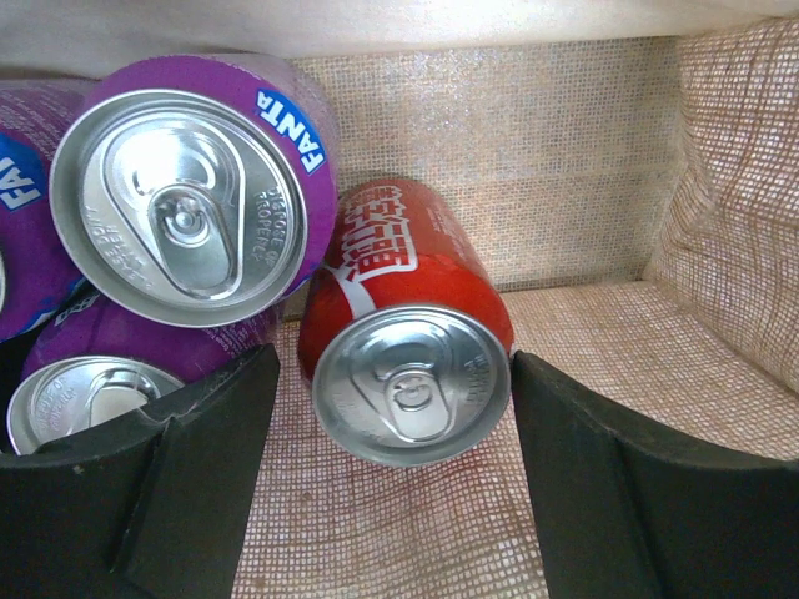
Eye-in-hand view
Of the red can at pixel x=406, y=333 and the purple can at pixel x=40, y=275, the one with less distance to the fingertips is the red can.
